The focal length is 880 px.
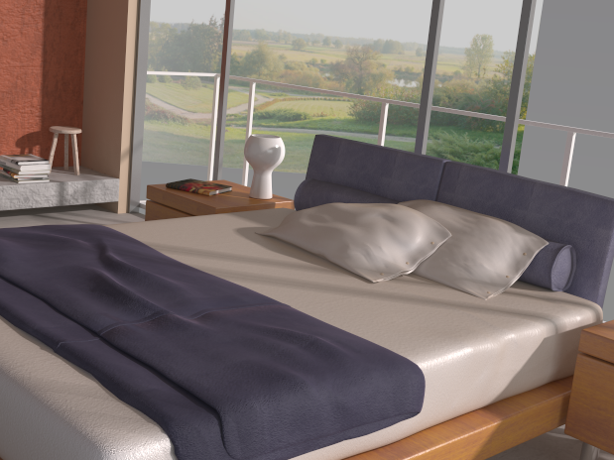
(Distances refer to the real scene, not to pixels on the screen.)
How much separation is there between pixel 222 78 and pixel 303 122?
1785 centimetres

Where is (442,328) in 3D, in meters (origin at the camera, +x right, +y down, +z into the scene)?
(0.44, 0.32, 2.93)

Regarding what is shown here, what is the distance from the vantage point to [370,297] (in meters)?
3.18

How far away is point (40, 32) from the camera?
6.47 m

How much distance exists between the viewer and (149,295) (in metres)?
2.84

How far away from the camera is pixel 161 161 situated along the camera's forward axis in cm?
2348

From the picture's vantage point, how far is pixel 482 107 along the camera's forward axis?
23872 mm

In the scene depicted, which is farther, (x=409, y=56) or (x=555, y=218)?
(x=409, y=56)

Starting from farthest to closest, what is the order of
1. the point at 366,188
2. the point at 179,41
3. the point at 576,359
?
the point at 179,41 → the point at 366,188 → the point at 576,359

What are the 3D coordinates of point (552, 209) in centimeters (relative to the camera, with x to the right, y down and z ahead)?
(100, -8, 366)

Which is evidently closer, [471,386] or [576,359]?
[471,386]

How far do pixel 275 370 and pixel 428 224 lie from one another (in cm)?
149

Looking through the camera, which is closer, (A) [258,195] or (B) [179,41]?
(A) [258,195]

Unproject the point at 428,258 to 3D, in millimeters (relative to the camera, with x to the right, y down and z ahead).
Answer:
(480, 112, 3550)

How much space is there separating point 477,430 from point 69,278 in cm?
142

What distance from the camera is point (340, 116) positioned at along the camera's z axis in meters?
23.6

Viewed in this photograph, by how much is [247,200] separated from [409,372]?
2315mm

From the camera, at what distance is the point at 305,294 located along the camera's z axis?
3135mm

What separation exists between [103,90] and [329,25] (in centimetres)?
1709

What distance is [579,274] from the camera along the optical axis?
11.7 ft

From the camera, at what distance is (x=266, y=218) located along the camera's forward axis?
4.31m

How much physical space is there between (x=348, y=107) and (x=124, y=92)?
1746 cm

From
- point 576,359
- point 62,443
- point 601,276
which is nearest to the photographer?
point 62,443
